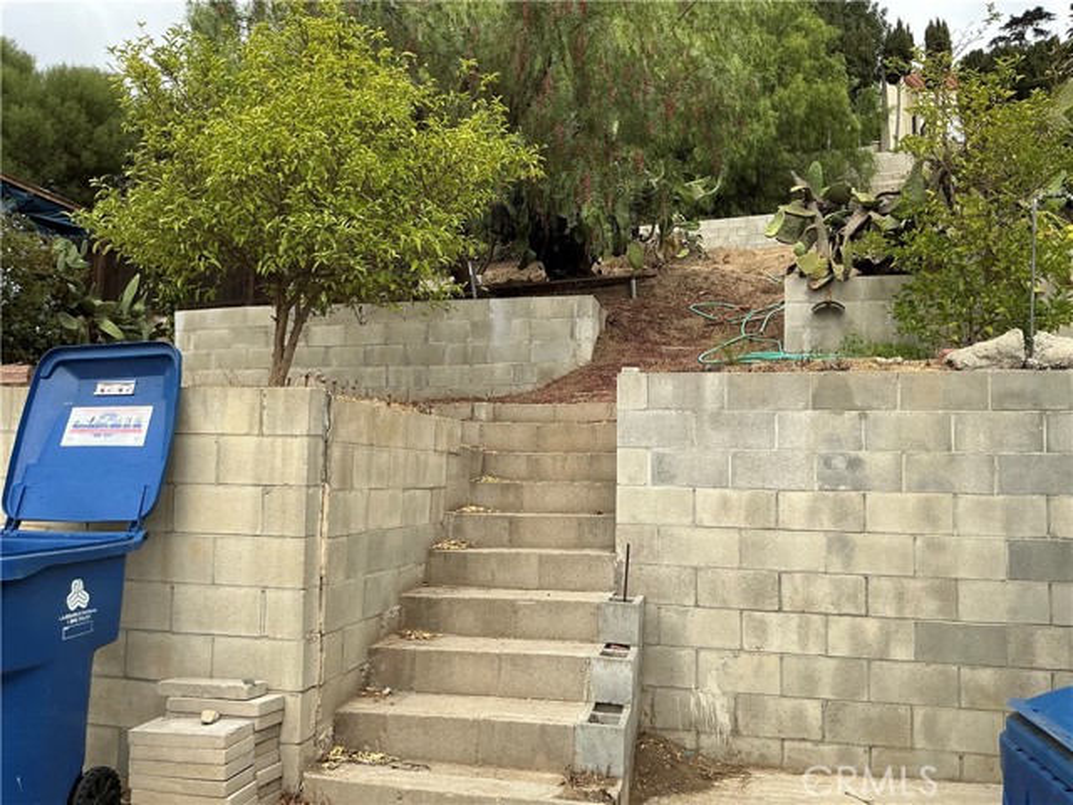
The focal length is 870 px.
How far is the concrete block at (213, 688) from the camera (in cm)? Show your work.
Endpoints: (157, 686), (268, 690)
Physical size ≈ 44.8 cm
Size in the image = sqrt((268 - 157)^2 + (690 - 686)^2) = 111 px
Distance from the camera = focal length * physical size / size in the image = 870 * 44.8 / 111 = 351.1 cm
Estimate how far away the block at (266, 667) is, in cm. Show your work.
Endpoints: (213, 663), (318, 667)
Physical size ≈ 43.4 cm
Size in the image = sqrt((318 - 213)^2 + (667 - 663)^2) = 105 px
Distance from the camera = focal length * physical size / size in the image = 870 * 43.4 / 105 = 359.6 cm
